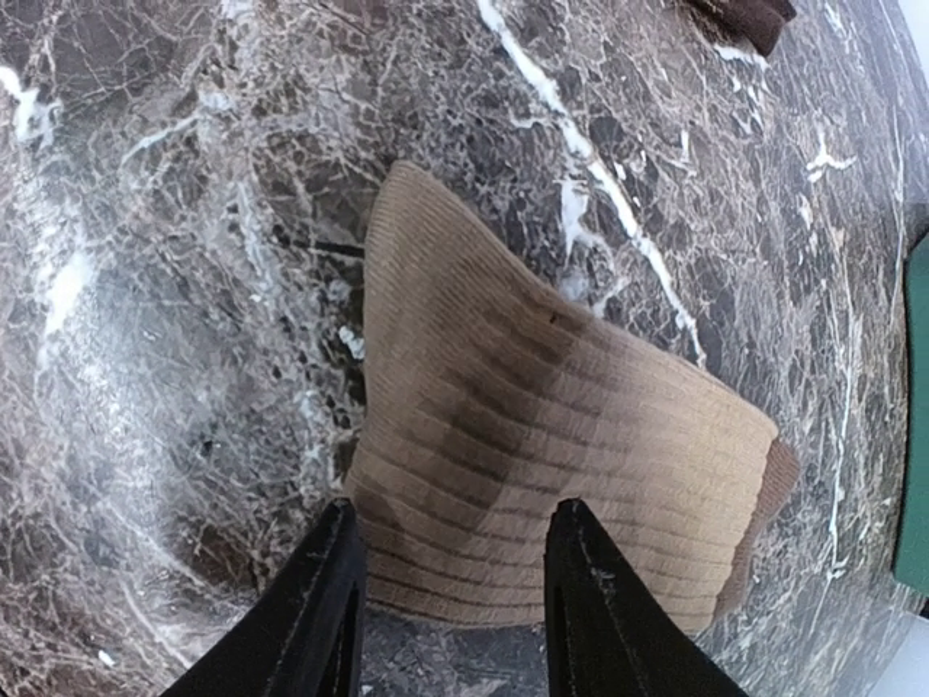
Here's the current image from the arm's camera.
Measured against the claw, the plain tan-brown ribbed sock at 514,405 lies right.
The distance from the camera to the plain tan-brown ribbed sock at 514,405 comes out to 4 inches.
